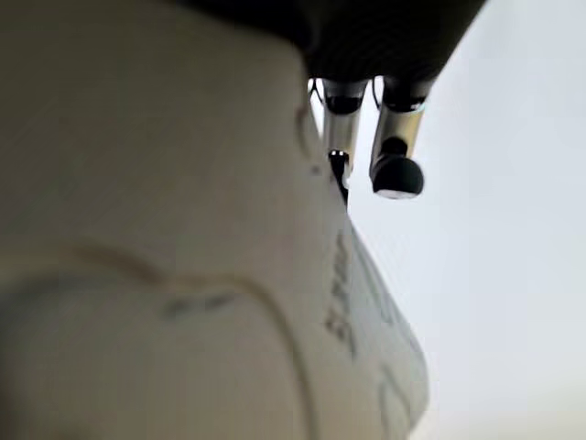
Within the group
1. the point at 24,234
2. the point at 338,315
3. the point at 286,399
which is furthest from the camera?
the point at 338,315

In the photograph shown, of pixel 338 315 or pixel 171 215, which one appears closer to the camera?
pixel 171 215

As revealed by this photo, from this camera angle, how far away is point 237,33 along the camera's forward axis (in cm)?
6.7

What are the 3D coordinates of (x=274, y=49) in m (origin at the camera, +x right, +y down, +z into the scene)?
(-0.002, -0.046, 0.071)

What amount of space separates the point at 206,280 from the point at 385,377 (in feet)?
0.289

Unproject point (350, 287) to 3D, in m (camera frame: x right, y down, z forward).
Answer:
(0.025, 0.019, 0.103)

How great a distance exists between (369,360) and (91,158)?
0.353ft

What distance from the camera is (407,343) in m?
0.136

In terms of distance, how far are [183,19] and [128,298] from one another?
2.37 inches

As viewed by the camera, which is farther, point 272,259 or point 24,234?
point 272,259

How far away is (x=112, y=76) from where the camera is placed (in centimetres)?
5.8

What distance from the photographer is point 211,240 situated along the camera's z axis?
0.237 feet

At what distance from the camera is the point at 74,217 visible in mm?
59

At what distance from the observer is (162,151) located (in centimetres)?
6.5

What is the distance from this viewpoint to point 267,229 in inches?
3.22

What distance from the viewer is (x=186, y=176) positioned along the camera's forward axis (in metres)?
0.068

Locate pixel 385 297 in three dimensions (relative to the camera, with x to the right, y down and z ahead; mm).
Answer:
(43, 25, 119)

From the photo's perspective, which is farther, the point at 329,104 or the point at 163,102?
the point at 329,104

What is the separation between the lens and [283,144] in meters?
0.080

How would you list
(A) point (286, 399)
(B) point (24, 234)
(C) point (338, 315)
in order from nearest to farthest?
(B) point (24, 234), (A) point (286, 399), (C) point (338, 315)

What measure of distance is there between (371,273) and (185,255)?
74 millimetres

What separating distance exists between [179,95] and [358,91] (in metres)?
0.067

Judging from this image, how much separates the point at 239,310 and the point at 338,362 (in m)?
0.042
